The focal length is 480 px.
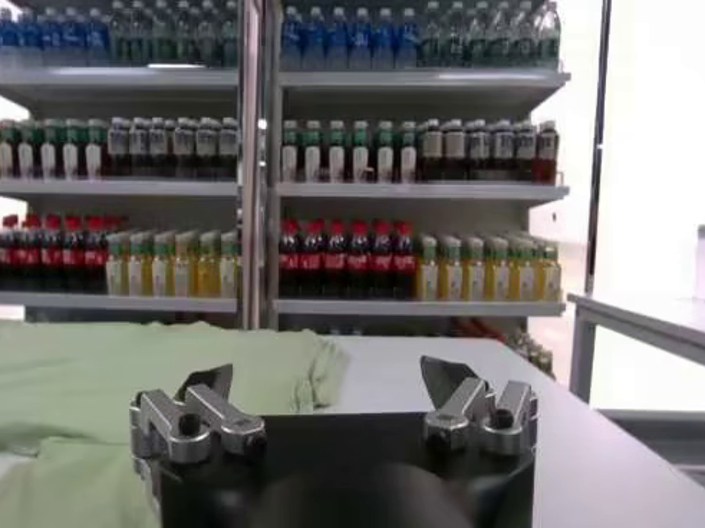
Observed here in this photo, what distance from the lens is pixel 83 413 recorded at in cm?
41.1

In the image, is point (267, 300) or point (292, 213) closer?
point (267, 300)

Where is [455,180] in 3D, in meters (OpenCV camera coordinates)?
(0.312, -0.256, 1.483)

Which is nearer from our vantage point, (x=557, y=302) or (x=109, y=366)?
(x=109, y=366)

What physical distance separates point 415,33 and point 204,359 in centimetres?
124.4

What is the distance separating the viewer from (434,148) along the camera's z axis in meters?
1.46

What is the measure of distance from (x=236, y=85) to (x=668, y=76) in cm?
170.5

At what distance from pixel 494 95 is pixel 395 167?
1.385 ft

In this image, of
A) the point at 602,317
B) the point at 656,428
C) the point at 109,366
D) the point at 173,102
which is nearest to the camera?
the point at 109,366

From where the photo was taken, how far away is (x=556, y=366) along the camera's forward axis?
1.90 metres

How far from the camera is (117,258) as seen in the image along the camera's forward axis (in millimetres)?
1420

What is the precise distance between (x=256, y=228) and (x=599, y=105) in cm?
99.3

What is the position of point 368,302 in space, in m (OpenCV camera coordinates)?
(0.044, 0.113, 1.430)

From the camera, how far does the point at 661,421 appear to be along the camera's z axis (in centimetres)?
210.6

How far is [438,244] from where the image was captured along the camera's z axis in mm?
1485

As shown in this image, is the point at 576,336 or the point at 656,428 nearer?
the point at 576,336

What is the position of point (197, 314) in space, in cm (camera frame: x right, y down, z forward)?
(-54.1, 17.7, 161.9)

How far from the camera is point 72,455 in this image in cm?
32.7

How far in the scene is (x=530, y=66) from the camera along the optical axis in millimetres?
1491

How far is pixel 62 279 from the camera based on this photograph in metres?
1.43

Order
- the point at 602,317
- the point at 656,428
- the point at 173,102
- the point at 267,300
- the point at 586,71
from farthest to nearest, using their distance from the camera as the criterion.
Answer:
the point at 656,428 → the point at 586,71 → the point at 173,102 → the point at 267,300 → the point at 602,317

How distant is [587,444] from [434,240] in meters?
1.08

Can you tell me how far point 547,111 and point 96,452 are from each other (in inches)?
75.65
